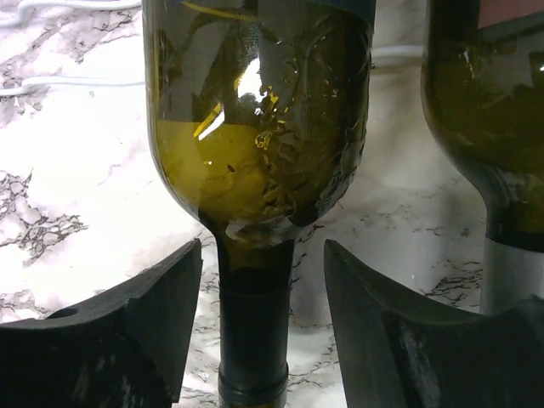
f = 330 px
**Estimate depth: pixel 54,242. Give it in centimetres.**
Looks like 22.4 centimetres.

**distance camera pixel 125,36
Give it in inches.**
Roughly 7.2 inches from the viewpoint.

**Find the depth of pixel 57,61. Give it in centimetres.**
Roughly 20.2 centimetres from the viewpoint.

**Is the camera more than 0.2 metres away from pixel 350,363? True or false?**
False.

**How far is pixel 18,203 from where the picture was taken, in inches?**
9.1 inches or so.

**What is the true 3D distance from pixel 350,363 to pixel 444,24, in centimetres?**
Best guess: 9.6 centimetres.

